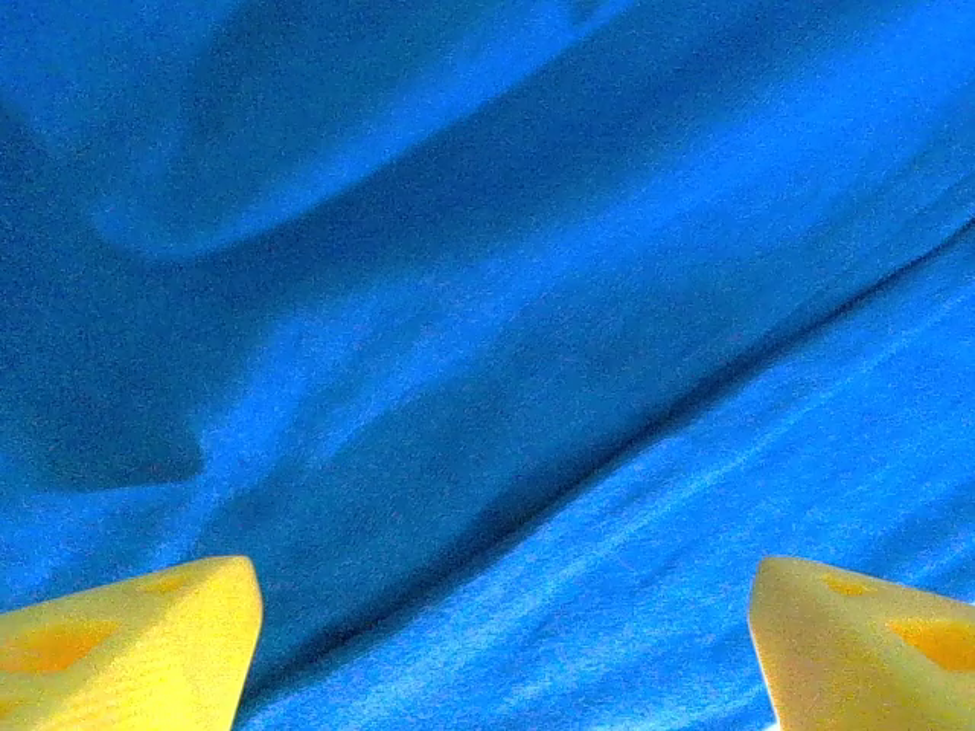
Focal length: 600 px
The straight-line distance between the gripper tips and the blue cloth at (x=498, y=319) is 4.5 cm.
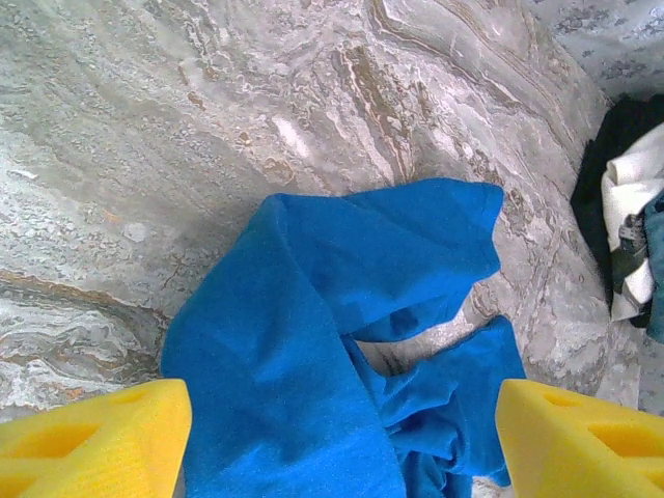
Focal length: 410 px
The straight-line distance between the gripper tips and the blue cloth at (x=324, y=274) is 14.7 cm.
